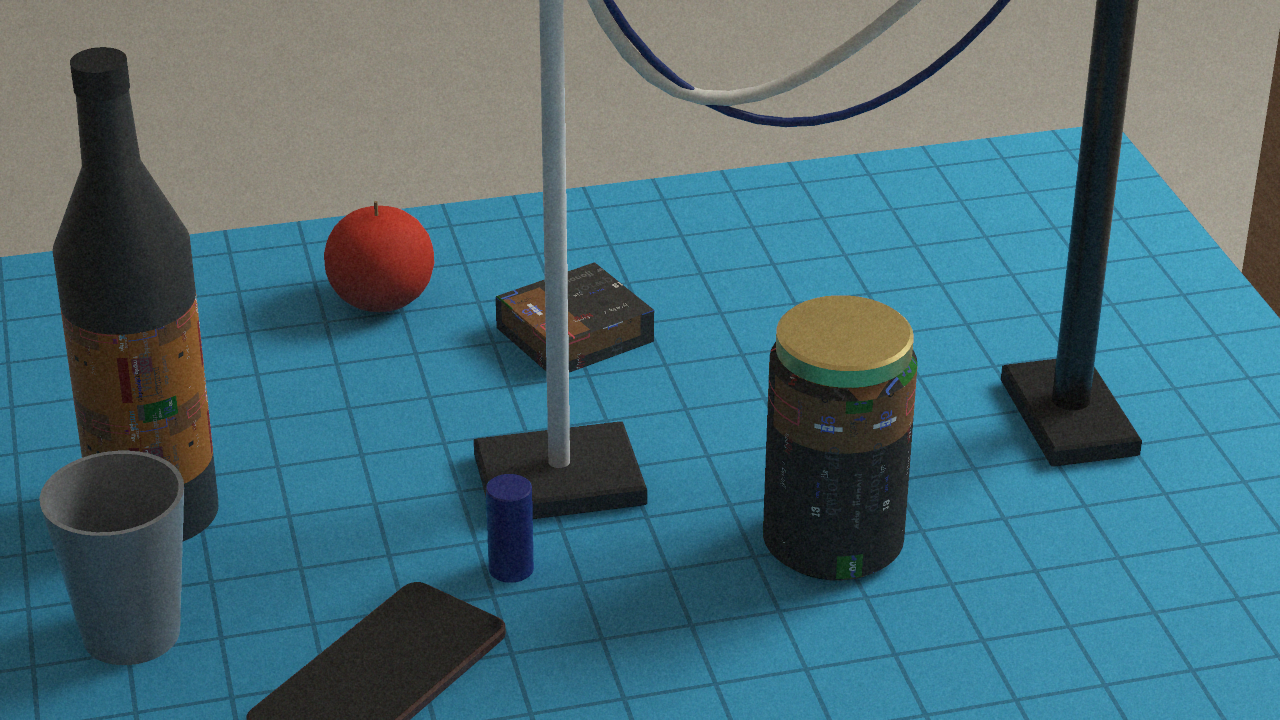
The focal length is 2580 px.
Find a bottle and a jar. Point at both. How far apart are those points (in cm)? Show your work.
Bottle: pixel (131, 297), depth ≈ 142.3 cm
Jar: pixel (839, 437), depth ≈ 143.2 cm
Difference across the image ≈ 39.8 cm
Depth difference = 143.2 − 142.3 = 0.9 cm
Total distance = √(difference across the image² + depth difference²) = √(39.8² + 0.9²) = 39.8 cm
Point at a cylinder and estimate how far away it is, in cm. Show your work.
Location: (510, 528)
Edge pixels: (508, 474), (512, 582)
Span in pixels = √((512 − 508)² + (582 − 474)²) = 108 px
True span ≈ 6.5 cm
Distance from the camera = focal length × true span ÷ span in pixels = 2580 × 6.5 ÷ 108 = 155.3 cm
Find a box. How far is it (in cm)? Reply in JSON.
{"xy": [592, 318], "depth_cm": 167.9}
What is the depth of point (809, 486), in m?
1.456
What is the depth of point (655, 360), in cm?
168.6
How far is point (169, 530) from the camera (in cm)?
139.0
